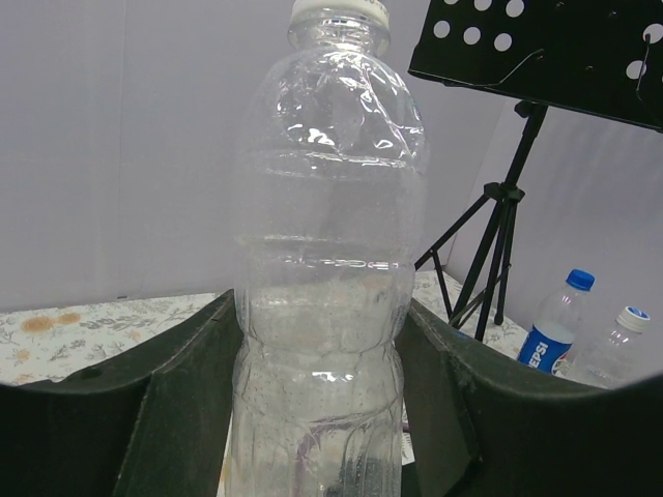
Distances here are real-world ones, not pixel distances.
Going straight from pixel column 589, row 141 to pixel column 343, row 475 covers 0.88 metres.
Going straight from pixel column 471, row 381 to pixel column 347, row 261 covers 0.05 metres.
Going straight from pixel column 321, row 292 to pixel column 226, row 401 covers 0.04 metres.
